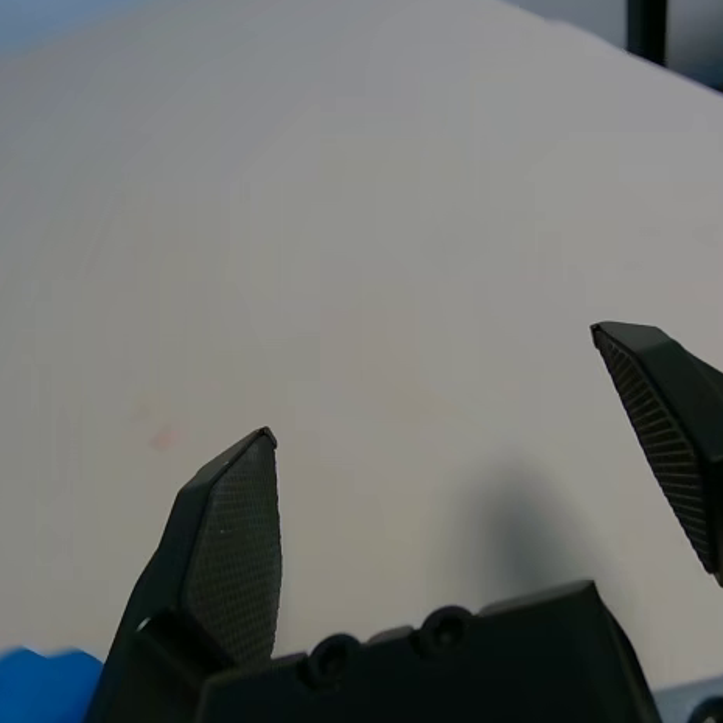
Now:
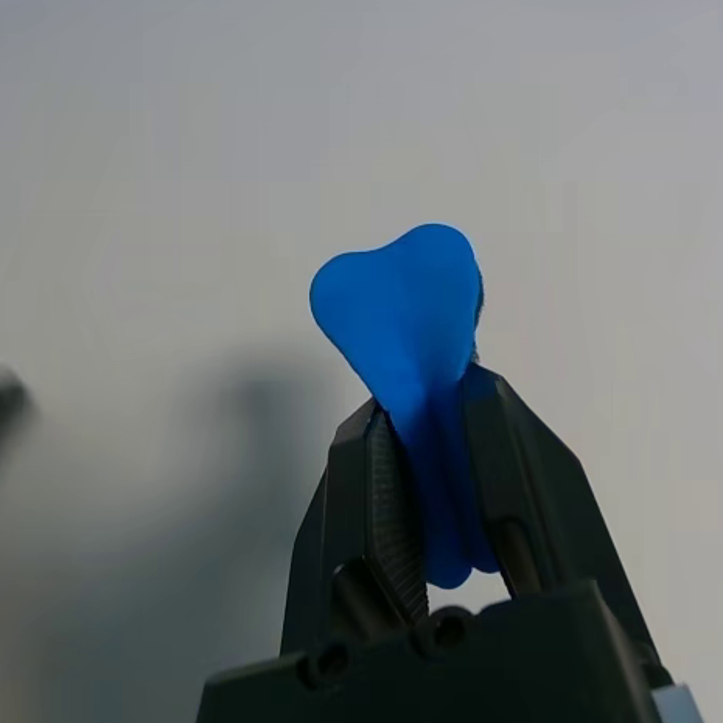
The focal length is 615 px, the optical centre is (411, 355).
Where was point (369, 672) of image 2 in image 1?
on the gripper
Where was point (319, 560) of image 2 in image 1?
on the gripper
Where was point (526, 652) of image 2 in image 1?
on the gripper
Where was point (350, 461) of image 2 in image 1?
on the gripper
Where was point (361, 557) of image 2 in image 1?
on the gripper
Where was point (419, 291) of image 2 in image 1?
out of view
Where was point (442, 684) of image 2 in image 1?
on the gripper
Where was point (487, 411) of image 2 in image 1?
on the gripper
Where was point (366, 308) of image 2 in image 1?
out of view
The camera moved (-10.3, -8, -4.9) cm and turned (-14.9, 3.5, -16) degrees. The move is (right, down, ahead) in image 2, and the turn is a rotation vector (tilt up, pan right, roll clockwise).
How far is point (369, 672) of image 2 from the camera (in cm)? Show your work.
Same point in image 1: it moves with the camera, so can't triangulate
Estimated depth: about 6.5 cm
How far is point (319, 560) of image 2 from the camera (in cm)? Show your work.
Same point in image 1: it moves with the camera, so can't triangulate
Estimated depth: about 9.3 cm
